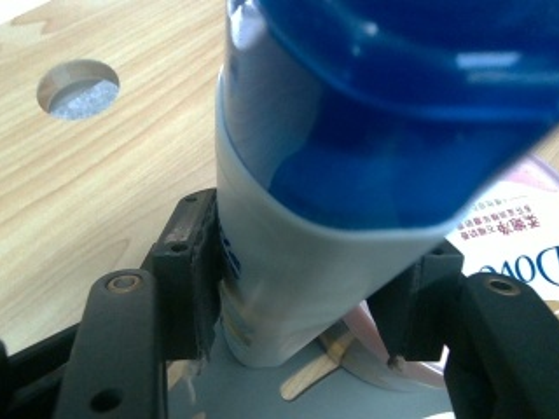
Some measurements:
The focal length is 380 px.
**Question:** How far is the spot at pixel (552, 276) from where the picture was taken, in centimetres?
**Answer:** 12.8 centimetres

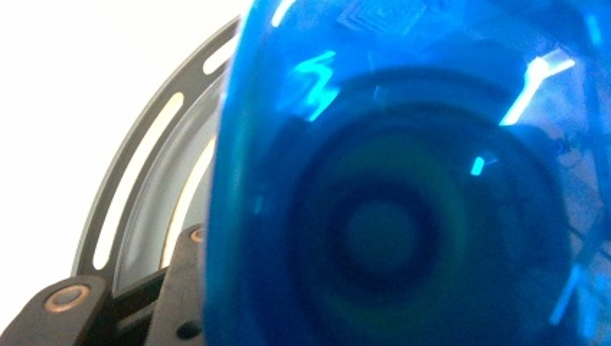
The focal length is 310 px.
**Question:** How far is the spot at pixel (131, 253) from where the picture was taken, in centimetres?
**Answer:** 19.3 centimetres

